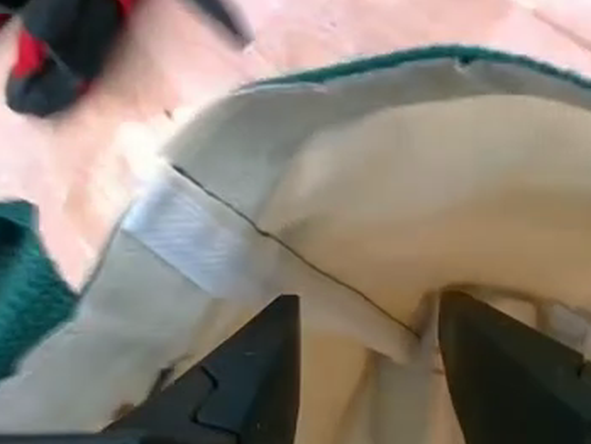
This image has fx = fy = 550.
Operator: Depth check: which is nearer the camera, point 485,370 or point 292,187?
Robot: point 485,370
Operator: Depth check: which is nearer the camera, point 402,34 or point 403,412?
Robot: point 403,412
Operator: Depth check: which is nearer the camera, point 312,277 or point 353,131?
Robot: point 353,131
Operator: How far is point 403,412 to point 353,131 (metres)? Roughly is fine. Just the number.
Robot: 0.12
Operator: From where this photo was taken, how far away is point 61,424 (metres)? Roughly is fine. Just the number.
Robot: 0.10
Operator: Report the point-to-point distance between point 485,370 and point 312,277. Answer in metres. Roughly is fine. Just the number.
Robot: 0.06
